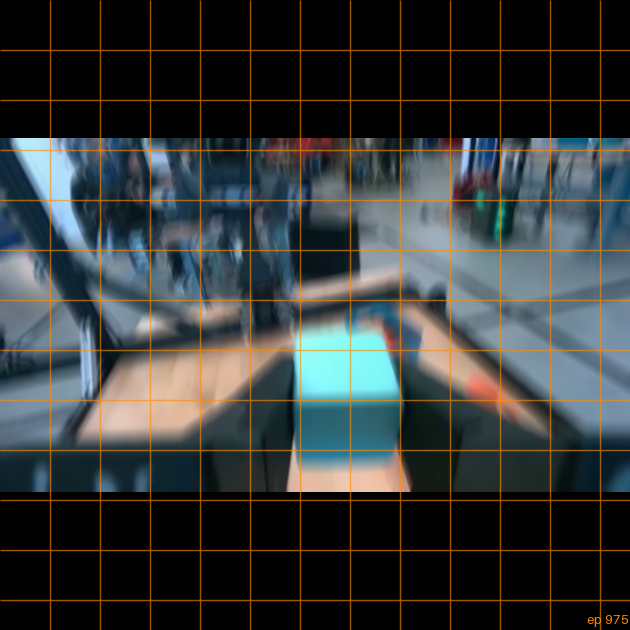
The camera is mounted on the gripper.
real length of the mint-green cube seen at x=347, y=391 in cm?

4.1 centimeters.

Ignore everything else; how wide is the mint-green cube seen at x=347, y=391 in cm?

2.9 centimeters.

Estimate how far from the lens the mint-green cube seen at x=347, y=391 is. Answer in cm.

8.4 centimeters.

